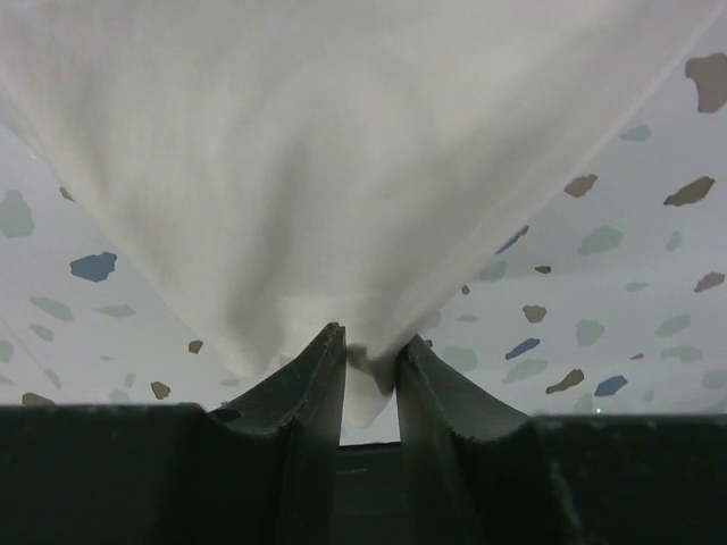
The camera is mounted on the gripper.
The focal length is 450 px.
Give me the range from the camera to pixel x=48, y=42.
It's roughly 4.5 inches from the lens.
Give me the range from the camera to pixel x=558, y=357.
It's roughly 7.6 inches from the lens.
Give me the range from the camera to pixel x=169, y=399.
It's roughly 8.1 inches from the lens.
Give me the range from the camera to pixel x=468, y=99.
It's roughly 5.0 inches from the lens.
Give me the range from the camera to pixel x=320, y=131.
It's roughly 5.1 inches from the lens.
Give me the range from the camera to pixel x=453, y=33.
It's roughly 4.6 inches from the lens.
